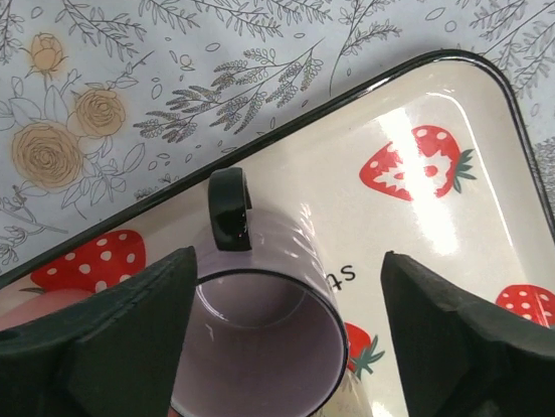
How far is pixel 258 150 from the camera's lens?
237 mm

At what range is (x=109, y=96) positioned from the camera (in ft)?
0.795

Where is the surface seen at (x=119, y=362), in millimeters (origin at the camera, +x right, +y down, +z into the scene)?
(-30, 29, 84)

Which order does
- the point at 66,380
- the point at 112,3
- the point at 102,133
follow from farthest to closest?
the point at 102,133, the point at 112,3, the point at 66,380

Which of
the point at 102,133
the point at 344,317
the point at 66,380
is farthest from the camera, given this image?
the point at 344,317

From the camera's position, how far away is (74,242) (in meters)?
0.248

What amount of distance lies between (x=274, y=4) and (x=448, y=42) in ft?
0.325

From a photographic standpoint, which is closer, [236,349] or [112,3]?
[112,3]

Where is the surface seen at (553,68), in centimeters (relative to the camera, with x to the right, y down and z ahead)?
(16.1, -8.1, 24.3)

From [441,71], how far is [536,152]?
0.085 m

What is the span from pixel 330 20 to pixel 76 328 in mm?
207

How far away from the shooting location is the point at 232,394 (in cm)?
22.3

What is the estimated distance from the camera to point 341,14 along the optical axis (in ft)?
0.762

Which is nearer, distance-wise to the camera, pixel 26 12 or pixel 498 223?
pixel 26 12

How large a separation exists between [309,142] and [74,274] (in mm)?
163

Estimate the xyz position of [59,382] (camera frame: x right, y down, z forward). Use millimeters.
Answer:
(-31, 25, 62)

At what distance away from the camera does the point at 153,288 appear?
0.344ft

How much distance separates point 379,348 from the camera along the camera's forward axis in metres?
0.295

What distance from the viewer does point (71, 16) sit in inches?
9.04

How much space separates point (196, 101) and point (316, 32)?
76 mm

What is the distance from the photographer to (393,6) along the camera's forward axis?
9.11 inches

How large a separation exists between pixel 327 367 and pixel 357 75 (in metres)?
0.157
